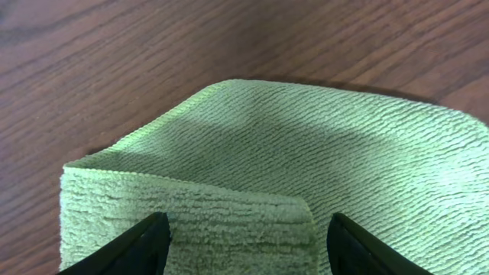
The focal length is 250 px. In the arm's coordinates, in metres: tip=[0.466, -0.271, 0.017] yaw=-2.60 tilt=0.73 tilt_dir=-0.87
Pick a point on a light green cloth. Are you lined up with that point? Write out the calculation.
Light green cloth: pixel (379, 156)
Where the gripper would land if it went straight down: (244, 225)
Gap right in the picture ≈ 0.057 m
Gap up in the picture ≈ 0.029 m
Picture right, in the arm's axes = (cos(yaw), sin(yaw)) = (cos(-2.60), sin(-2.60)) = (-0.857, -0.516)
Picture up, in the arm's axes = (-sin(yaw), cos(yaw)) = (0.516, -0.857)
Move = gap right × picture right + gap up × picture up = 0.057 × (-0.857, -0.516) + 0.029 × (0.516, -0.857) = (-0.034, -0.054) m
New position = tip + move = (0.466, -0.271) + (-0.034, -0.054) = (0.432, -0.325) m
Length of the move = √((-0.034)² + (-0.054)²) = 0.064 m
Lined up (within 0.02 m)? 0.064 ≥ 0.02, so no
